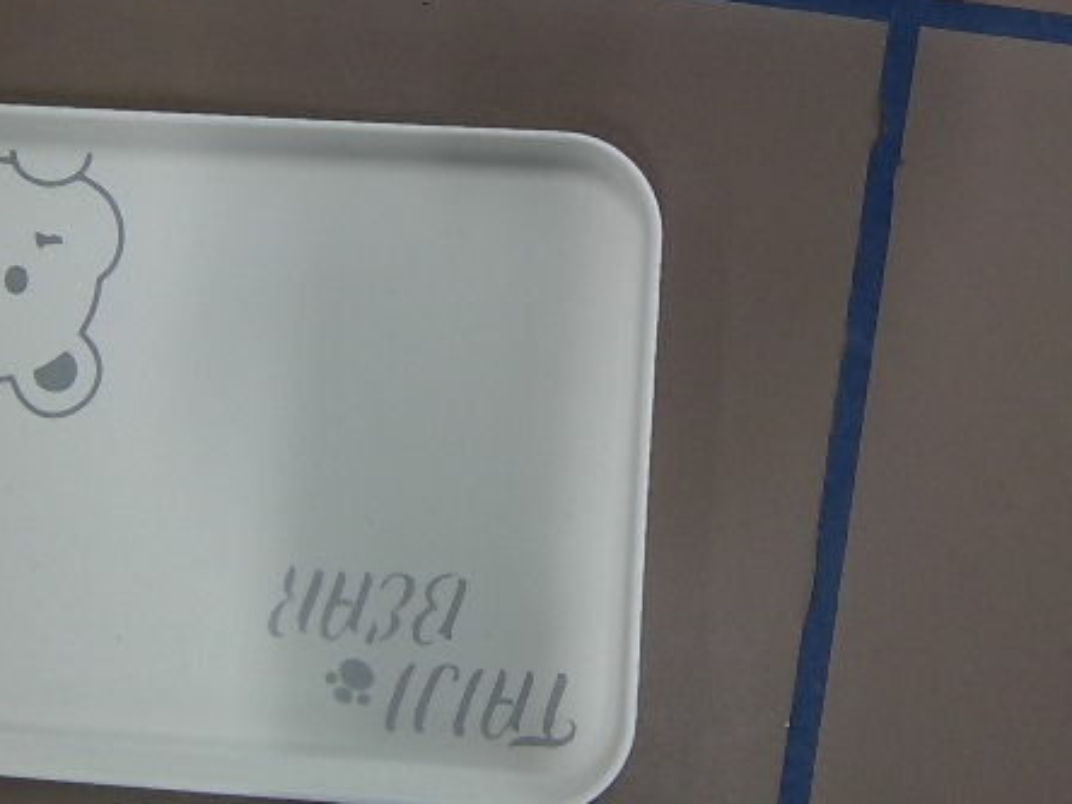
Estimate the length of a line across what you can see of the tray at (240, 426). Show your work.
Actual size ~ 22.5 cm
Opposite edges: (211, 790), (245, 120)
Size in pixels = sqrt((245 - 211)**2 + (790 - 120)**2) = 671 px
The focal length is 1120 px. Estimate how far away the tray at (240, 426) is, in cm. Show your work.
Depth = focal length * actual size / size in pixels = 1120 * 22.5 / 671 = 37.6 cm
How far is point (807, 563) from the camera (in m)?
0.37
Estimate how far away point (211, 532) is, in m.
0.38
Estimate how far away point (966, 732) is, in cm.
37.0
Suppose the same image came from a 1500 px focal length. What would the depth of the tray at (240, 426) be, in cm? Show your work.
Depth = focal length * actual size / size in pixels = 1500 * 22.5 / 671 = 50.3 cm
